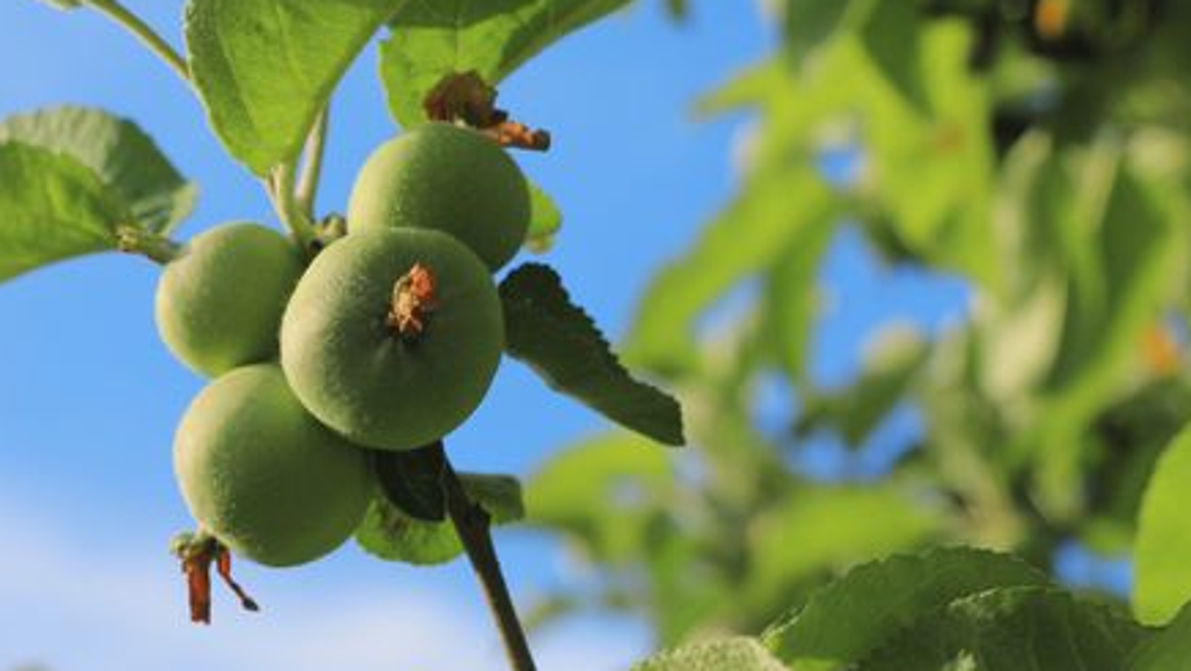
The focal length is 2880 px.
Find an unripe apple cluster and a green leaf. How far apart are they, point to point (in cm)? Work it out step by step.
Unripe apple cluster: at (338, 343), depth ≈ 32.7 cm
Green leaf: at (885, 603), depth ≈ 33.9 cm
Difference across the image ≈ 7.1 cm
Depth difference = 33.9 - 32.7 = 1.2 cm
Total distance = √(difference across the image² + depth difference²) = √(7.1² + 1.2²) = 7.2 cm
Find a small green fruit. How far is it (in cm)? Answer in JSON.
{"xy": [392, 338], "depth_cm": 32.9}
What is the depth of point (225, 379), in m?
0.345
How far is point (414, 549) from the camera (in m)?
0.376
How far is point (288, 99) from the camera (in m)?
0.358
